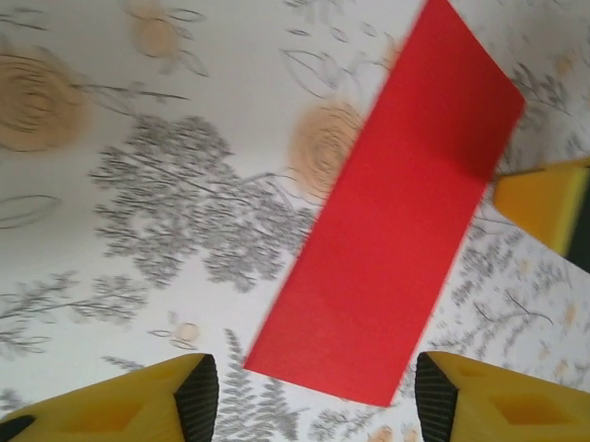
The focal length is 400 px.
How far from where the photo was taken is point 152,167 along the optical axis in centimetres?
13.3

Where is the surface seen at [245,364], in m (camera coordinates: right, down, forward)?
(-0.021, 0.060, 0.164)

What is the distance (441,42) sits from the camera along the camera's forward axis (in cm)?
18.6

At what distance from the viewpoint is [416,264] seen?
8.04 inches

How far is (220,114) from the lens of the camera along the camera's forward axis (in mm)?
141

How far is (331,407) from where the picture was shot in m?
0.193

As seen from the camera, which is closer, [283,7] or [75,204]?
[75,204]

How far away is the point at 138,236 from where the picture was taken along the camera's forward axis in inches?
5.29

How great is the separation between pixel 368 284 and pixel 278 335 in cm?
5.1

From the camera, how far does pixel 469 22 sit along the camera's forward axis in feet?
0.630

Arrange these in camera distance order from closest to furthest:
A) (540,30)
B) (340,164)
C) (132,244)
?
(132,244)
(340,164)
(540,30)

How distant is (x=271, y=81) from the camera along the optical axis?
5.82 inches

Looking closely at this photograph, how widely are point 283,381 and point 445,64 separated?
0.553ft

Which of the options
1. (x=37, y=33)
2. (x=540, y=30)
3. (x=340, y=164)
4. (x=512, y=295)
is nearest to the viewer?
(x=37, y=33)

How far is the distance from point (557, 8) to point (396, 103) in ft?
0.452

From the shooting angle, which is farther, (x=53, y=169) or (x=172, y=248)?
(x=172, y=248)

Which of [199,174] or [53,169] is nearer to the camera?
[53,169]

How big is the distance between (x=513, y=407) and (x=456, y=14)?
18.3cm

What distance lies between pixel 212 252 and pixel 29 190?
2.35 inches

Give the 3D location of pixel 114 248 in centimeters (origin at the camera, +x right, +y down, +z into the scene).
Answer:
(-5.9, 0.9, 13.2)

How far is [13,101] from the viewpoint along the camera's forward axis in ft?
0.367

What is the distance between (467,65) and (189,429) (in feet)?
0.659

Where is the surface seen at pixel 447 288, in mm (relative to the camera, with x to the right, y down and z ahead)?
(87, 39, 221)
